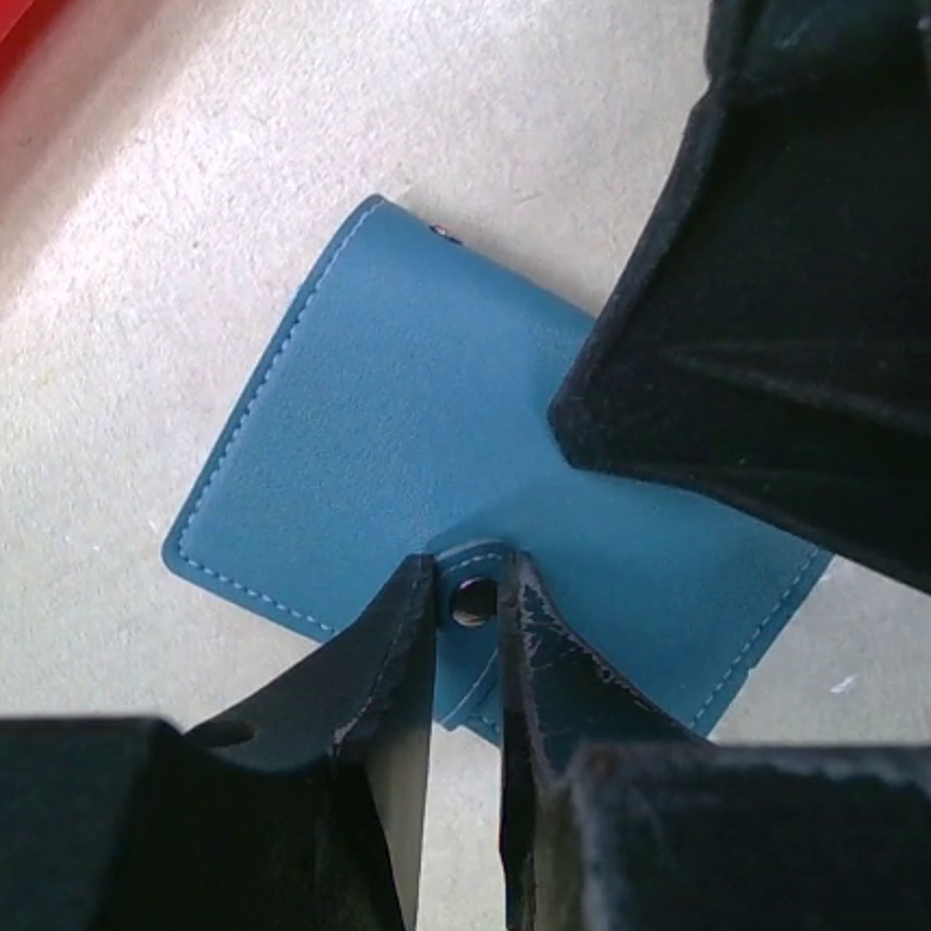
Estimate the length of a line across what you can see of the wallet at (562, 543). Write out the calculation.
Real size ~ 10.5 cm
Endpoints: (254, 371), (760, 655)
Size in pixels = sqrt((760 - 254)**2 + (655 - 371)**2) = 580 px
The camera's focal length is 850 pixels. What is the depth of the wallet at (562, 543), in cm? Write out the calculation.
Depth = focal length * real size / size in pixels = 850 * 10.5 / 580 = 15.4 cm
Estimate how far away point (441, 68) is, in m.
0.16
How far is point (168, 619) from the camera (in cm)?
18.2
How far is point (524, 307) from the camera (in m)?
0.15
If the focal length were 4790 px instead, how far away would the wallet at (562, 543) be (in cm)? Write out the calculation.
Depth = focal length * real size / size in pixels = 4790 * 10.5 / 580 = 86.7 cm
